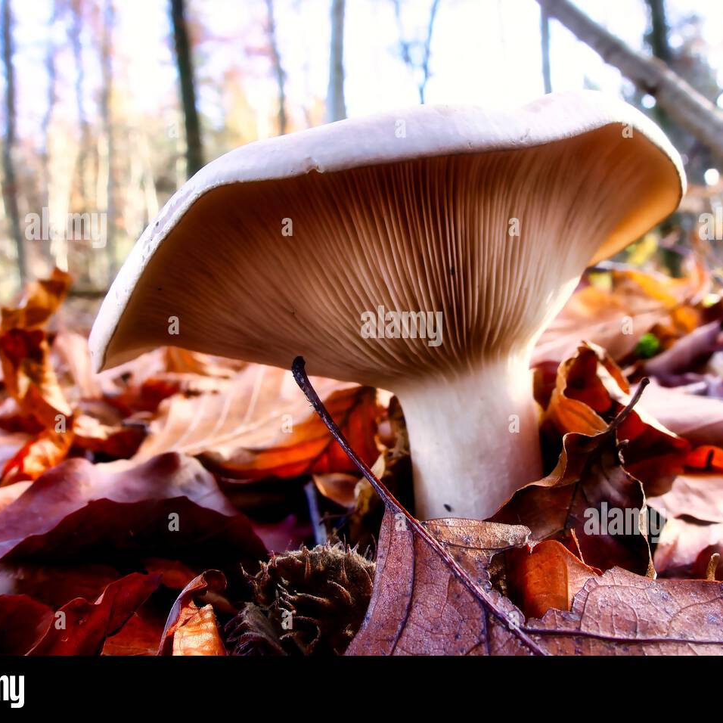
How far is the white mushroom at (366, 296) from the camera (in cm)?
11.4
